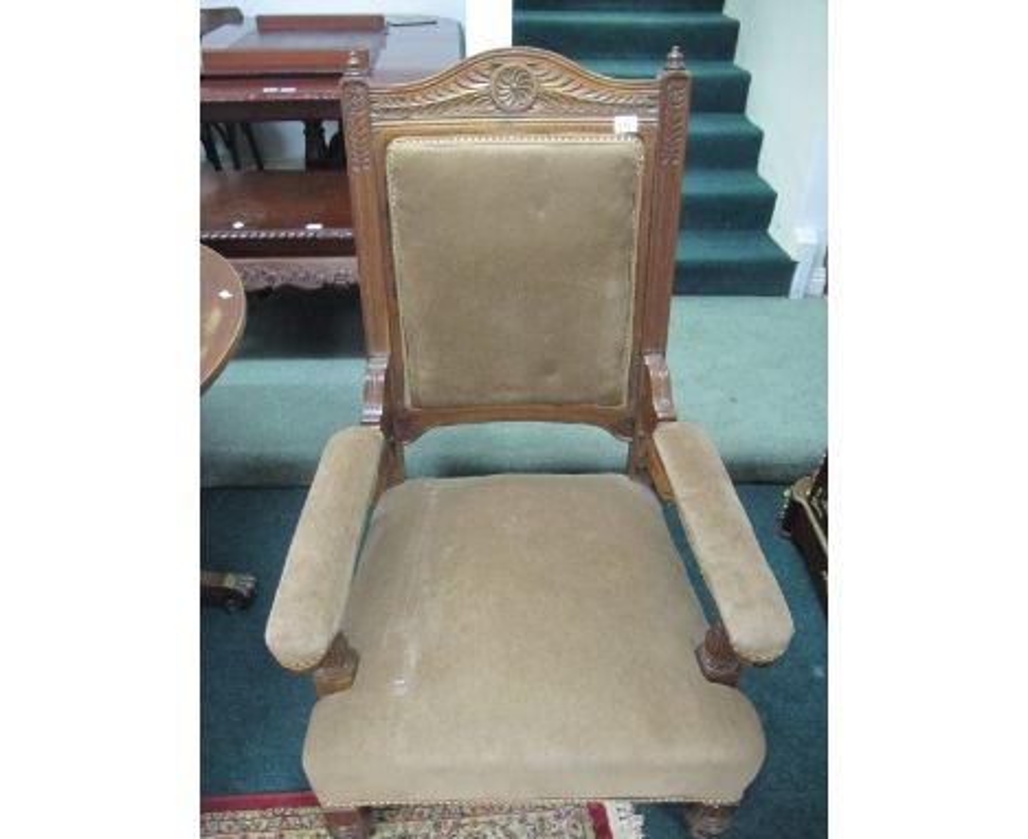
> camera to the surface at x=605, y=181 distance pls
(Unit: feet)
Its depth is about 5.1 ft.
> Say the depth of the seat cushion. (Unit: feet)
That's 4.7 ft.
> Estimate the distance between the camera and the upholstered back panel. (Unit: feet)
The depth is 5.3 ft.
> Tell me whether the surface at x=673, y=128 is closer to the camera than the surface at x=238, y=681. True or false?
true
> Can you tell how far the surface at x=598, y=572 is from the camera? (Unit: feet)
Its depth is about 5.1 ft.
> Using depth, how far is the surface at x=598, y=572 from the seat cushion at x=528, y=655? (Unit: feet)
Roughly 0.7 ft in a straight line.
